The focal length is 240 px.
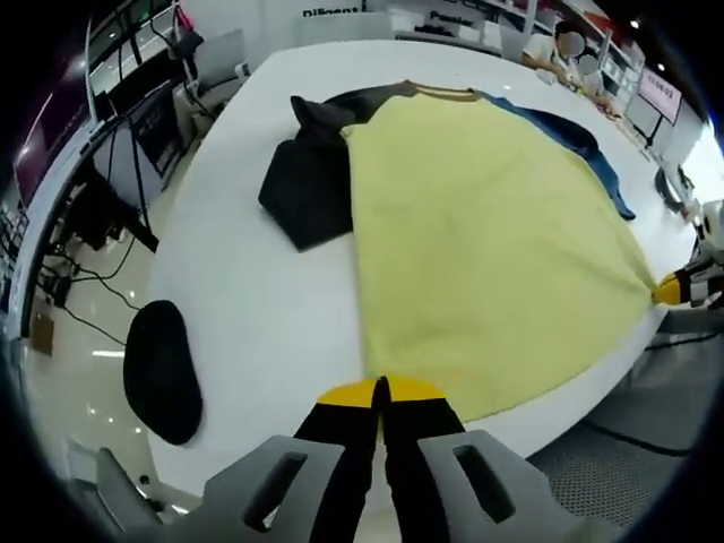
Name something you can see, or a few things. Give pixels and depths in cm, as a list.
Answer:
- dark sleeve [306, 187]: 16.5 cm
- white table [260, 306]: 14.5 cm
- shirt [488, 238]: 15.9 cm

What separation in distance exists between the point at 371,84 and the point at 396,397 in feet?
1.40

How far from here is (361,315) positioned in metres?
0.14

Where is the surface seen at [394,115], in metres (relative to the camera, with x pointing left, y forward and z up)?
(-0.030, 0.228, 0.174)

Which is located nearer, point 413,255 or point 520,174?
point 413,255

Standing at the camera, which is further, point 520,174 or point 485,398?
point 520,174

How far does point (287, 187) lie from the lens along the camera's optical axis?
0.16 meters

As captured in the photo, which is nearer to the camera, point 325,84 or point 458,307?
point 458,307

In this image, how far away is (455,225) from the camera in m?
0.16

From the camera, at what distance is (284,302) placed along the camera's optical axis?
146 millimetres

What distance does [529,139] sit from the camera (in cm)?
23.5

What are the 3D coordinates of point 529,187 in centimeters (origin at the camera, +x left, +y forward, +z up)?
(-16.3, 18.9, 8.4)

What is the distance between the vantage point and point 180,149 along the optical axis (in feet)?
4.65

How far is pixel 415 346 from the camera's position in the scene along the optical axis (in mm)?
127

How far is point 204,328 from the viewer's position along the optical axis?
13.7cm

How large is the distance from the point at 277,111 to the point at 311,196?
0.22 metres

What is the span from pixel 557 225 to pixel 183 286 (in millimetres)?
329

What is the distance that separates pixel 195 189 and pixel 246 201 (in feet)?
0.29
